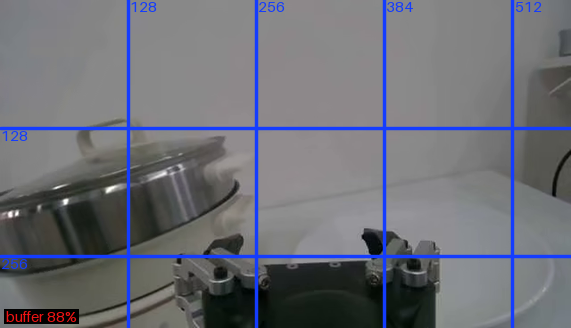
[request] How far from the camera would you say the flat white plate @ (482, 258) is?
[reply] 37.4 centimeters
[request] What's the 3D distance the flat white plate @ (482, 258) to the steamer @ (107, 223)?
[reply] 43.9 centimeters
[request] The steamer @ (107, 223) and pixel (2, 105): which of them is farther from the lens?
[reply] pixel (2, 105)
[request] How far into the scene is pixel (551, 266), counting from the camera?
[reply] 31.0 centimeters
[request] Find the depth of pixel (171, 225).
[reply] 31.3 centimeters
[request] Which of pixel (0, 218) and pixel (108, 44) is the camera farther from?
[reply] pixel (108, 44)
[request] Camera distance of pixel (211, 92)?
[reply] 70.4 centimeters
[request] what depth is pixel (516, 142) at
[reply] 68.6 centimeters
